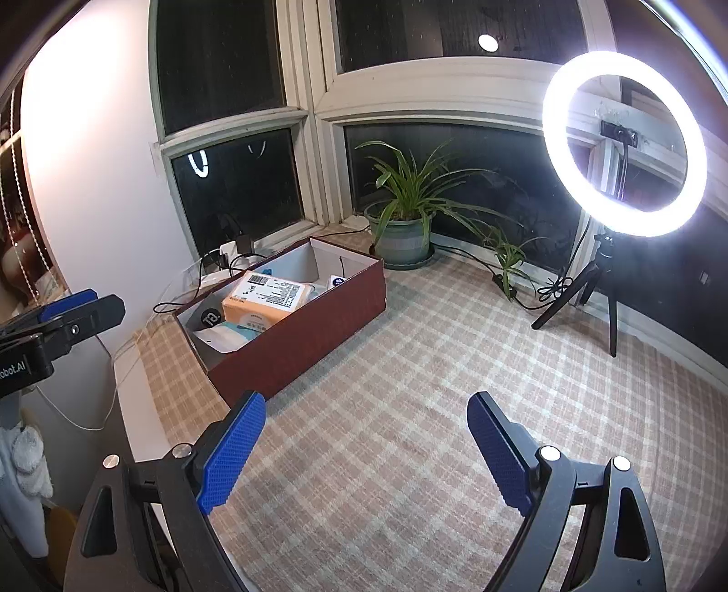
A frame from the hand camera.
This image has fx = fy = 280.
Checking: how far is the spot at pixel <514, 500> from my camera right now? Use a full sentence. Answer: The distance between the lens and the spot at pixel <514, 500> is 6.3cm.
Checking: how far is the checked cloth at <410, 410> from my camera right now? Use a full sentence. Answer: The distance between the lens and the checked cloth at <410, 410> is 33.9cm.
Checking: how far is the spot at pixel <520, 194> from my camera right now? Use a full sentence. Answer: The distance between the lens and the spot at pixel <520, 194> is 47.2cm.
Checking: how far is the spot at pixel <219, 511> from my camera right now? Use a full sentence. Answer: The distance between the lens and the spot at pixel <219, 511> is 23.8cm.
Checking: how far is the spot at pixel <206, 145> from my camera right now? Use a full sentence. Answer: The distance between the lens and the spot at pixel <206, 145> is 50.2cm.
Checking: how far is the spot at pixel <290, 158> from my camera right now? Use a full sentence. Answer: The distance between the lens and the spot at pixel <290, 158> is 71.0cm.
